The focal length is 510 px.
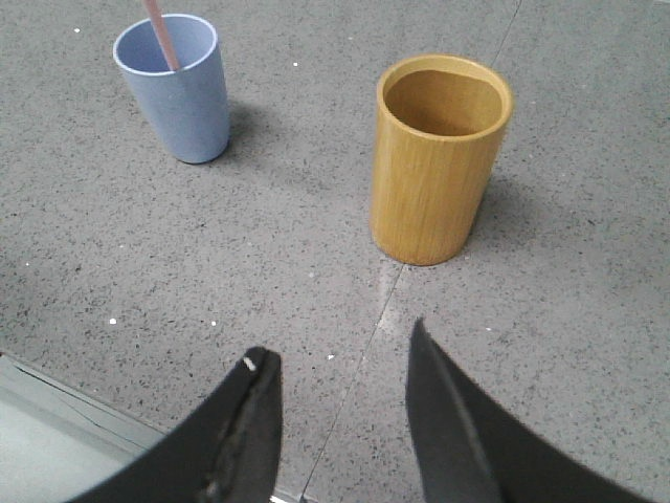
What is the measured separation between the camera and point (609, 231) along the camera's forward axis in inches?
16.24

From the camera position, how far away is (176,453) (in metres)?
0.073

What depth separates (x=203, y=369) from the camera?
13.91 inches

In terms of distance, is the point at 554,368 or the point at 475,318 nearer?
the point at 554,368

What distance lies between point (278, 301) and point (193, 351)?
0.069m

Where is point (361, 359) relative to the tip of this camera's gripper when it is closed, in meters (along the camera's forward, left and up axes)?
(0.238, -0.018, -0.051)

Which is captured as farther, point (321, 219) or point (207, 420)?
point (321, 219)

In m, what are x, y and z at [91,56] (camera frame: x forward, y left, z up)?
(0.567, 0.262, 0.200)

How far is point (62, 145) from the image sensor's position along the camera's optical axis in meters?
0.487

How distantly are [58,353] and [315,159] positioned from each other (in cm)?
25.5

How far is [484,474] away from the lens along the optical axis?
0.219 ft

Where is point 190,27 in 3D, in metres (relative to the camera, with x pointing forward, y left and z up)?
(0.420, 0.115, 0.171)

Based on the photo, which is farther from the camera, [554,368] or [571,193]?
[571,193]

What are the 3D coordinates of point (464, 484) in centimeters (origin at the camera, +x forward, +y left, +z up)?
(6.5, -1.6, -3.0)

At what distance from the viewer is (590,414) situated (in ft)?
1.081

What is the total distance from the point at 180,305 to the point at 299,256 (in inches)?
3.80

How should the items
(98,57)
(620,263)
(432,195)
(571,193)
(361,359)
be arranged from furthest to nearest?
(98,57), (571,193), (620,263), (361,359), (432,195)

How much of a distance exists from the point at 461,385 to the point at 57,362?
348 mm

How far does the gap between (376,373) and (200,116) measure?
9.50 inches

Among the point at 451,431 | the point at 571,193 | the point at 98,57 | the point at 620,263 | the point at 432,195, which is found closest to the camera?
the point at 451,431

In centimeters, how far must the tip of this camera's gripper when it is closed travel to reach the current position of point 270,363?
2.2

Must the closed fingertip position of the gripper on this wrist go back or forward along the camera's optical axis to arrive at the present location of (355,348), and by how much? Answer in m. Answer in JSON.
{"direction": "forward", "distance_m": 0.242}

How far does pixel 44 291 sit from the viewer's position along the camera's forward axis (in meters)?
0.393

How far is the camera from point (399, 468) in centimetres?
31.3

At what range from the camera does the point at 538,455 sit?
0.071 metres

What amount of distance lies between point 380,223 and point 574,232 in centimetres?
15.9

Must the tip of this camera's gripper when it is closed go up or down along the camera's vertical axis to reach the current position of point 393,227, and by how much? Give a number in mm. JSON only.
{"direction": "up", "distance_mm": 40}
